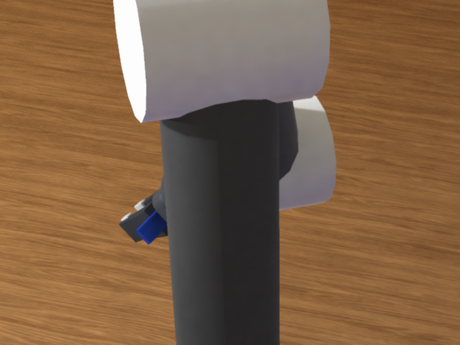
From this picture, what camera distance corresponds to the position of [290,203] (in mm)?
593

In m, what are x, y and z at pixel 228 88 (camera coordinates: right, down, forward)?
(0.000, -0.037, 0.395)

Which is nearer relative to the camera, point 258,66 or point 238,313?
point 258,66

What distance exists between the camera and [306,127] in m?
0.579

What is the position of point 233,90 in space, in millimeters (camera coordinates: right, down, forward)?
(2, -37, 397)

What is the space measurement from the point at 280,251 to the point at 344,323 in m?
0.235

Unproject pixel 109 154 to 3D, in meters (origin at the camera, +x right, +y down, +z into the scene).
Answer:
(-0.298, -0.044, 2.187)

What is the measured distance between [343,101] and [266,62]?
79.80 inches

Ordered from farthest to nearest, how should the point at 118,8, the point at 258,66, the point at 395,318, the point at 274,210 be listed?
1. the point at 395,318
2. the point at 274,210
3. the point at 118,8
4. the point at 258,66

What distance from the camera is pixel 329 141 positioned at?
0.579 m

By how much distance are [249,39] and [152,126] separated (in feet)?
6.272

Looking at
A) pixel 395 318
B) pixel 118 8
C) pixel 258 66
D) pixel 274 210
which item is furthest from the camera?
pixel 395 318

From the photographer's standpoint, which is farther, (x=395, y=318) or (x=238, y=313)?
(x=395, y=318)

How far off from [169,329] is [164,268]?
0.554ft

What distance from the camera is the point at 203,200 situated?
0.429 metres

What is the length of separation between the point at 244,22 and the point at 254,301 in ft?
0.507

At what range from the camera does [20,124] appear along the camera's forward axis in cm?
227.0

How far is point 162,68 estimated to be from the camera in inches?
14.86

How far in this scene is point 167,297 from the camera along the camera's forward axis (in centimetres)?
183.4

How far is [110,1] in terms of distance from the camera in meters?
2.770

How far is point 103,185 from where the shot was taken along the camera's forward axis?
6.882 feet

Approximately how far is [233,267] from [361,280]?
1.479m

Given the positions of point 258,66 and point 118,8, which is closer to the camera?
point 258,66
